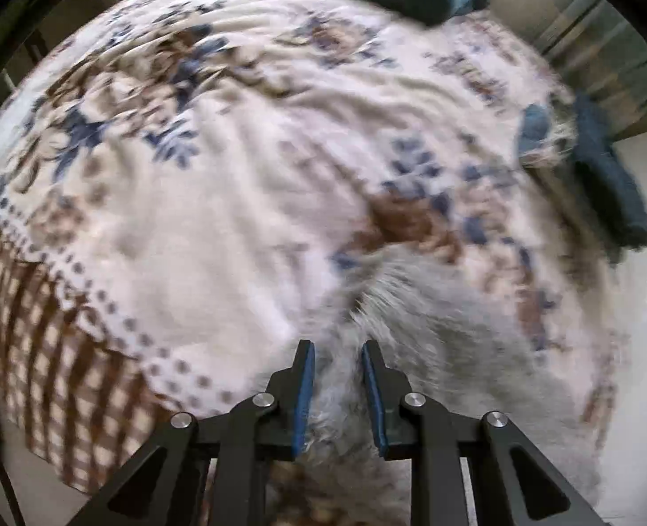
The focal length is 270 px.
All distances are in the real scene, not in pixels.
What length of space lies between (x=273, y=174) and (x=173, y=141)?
105 millimetres

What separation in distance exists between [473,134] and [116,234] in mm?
445

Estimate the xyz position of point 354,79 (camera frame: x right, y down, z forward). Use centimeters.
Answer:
(3.4, -22.9, 27.7)

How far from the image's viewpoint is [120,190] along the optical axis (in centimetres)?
18.5

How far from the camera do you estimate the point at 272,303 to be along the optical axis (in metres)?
0.199

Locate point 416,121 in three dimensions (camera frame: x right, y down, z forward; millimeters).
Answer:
(111, -177, 287)

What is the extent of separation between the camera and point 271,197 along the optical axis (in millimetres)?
219

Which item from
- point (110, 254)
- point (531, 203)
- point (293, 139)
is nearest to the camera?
point (110, 254)

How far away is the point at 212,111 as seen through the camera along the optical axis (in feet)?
0.727

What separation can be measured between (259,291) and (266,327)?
2.8 cm

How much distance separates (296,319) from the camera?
0.660 ft

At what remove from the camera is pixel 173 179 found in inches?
7.78

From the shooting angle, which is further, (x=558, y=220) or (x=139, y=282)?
(x=558, y=220)

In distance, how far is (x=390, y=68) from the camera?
305 millimetres

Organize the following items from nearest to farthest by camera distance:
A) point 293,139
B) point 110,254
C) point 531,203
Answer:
point 110,254
point 293,139
point 531,203

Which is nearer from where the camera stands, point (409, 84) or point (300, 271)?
point (300, 271)

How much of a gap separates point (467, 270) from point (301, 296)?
0.589 ft

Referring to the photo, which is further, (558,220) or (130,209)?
(558,220)

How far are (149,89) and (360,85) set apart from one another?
0.251 metres

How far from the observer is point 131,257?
17.6cm

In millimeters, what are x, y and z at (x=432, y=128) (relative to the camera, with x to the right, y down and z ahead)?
(136, -174, 293)

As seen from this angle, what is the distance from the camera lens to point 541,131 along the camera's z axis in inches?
13.06

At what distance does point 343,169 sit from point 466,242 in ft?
0.507
